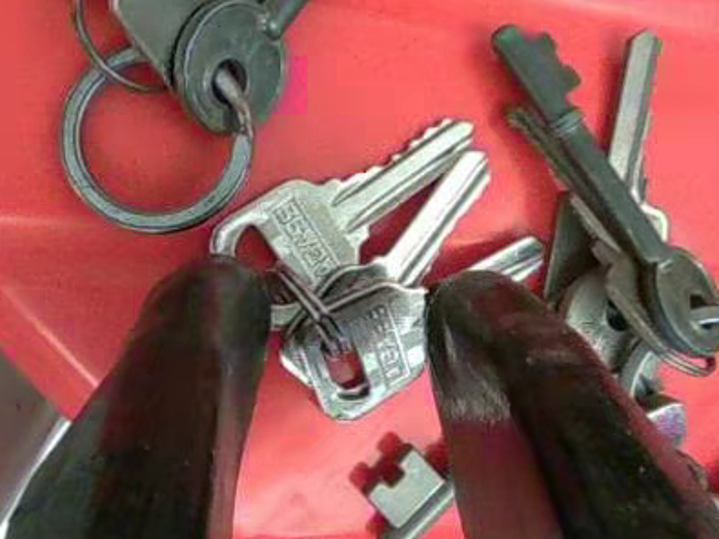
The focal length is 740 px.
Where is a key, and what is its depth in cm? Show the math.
Location: (674, 279)
Endpoints: (502, 30), (714, 351)
Size in the image = sqrt((714 - 502)^2 + (351 - 30)^2) = 385 px
Real size: about 6.2 cm
Depth = focal length * real size / size in the image = 740 * 6.2 / 385 = 11.9 cm
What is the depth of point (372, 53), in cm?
11.9
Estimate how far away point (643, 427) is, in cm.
6.4
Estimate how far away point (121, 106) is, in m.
0.11
